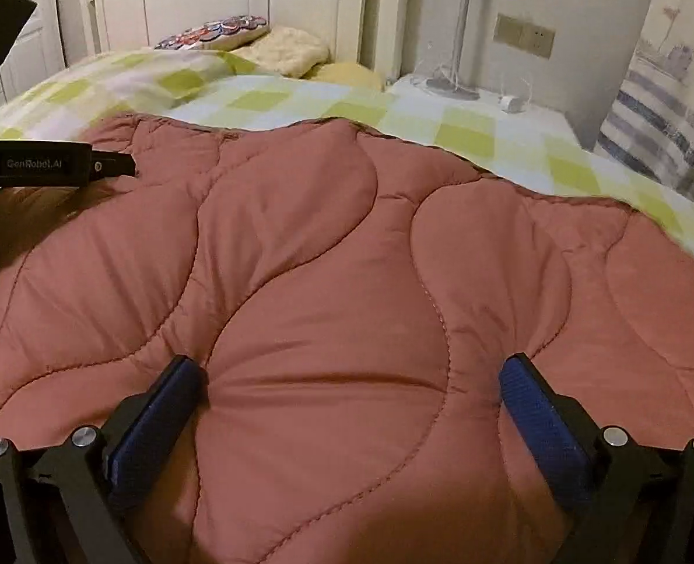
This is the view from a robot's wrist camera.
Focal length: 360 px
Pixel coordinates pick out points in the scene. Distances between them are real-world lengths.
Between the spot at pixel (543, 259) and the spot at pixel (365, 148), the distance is 0.10 meters.
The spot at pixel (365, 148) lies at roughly 0.17 meters from the camera.
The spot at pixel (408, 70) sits 0.96 meters from the camera.
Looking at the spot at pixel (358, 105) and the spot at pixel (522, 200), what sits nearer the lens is the spot at pixel (522, 200).
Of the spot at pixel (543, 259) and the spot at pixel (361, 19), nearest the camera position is the spot at pixel (543, 259).
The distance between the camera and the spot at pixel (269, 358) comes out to 0.10 meters.
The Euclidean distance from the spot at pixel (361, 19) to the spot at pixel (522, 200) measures 1.01 meters.
